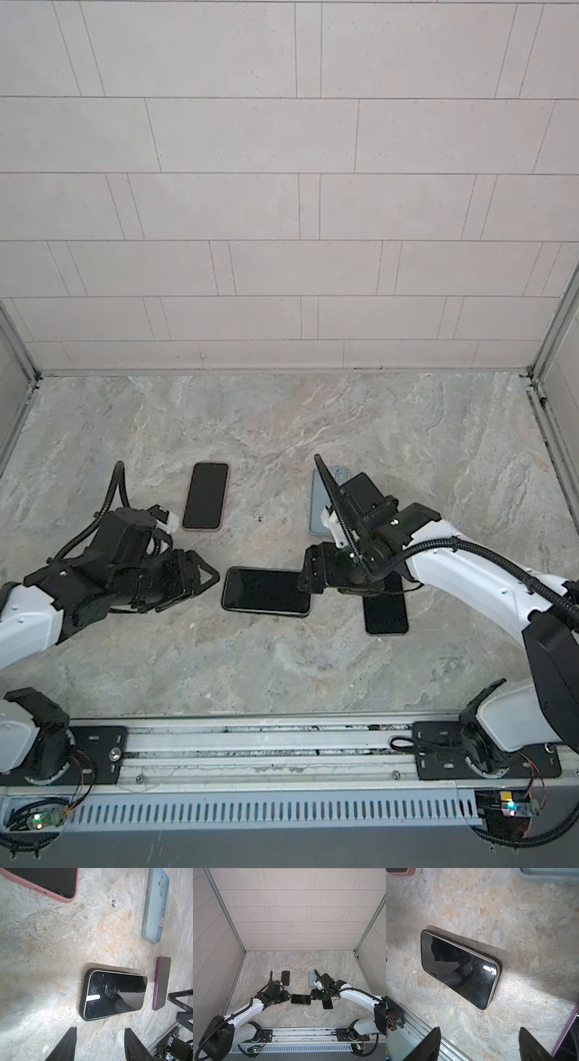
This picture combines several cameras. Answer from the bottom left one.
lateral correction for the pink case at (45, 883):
left
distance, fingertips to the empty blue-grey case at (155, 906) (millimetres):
280
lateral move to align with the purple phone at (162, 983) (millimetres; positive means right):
184
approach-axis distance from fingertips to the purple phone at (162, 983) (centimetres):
20
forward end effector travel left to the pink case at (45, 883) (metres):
0.07
